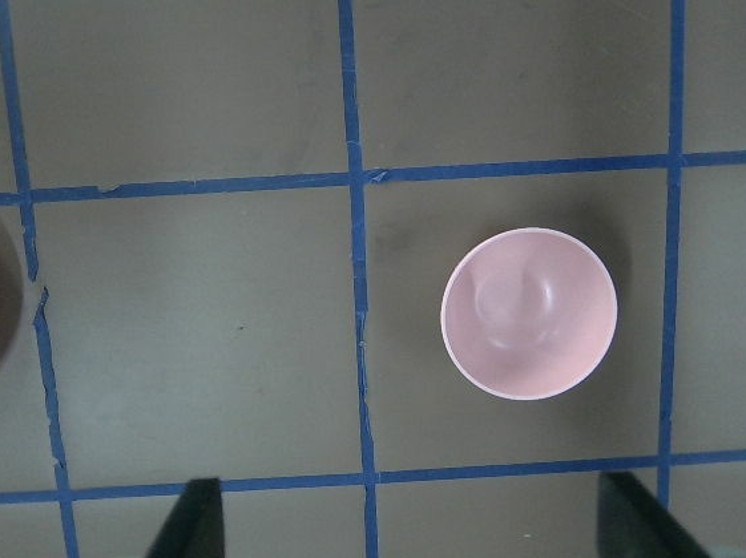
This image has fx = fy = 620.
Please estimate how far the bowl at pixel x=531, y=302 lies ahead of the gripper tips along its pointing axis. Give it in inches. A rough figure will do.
12 inches
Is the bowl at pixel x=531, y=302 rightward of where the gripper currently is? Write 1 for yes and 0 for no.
1
